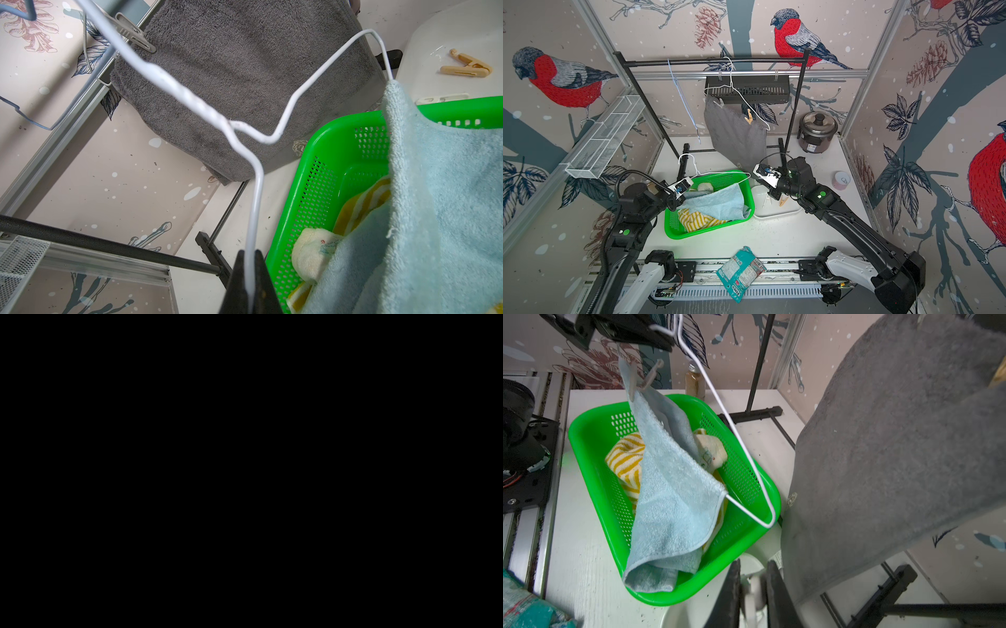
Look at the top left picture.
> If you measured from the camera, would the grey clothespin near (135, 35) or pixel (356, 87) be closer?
Closer: the grey clothespin near (135, 35)
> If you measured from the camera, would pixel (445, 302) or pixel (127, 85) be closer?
Closer: pixel (445, 302)
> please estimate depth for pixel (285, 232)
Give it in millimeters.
276 millimeters.
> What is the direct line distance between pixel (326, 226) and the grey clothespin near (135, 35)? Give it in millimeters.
~416 millimeters
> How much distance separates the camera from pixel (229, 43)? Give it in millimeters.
It's 291 millimeters away.
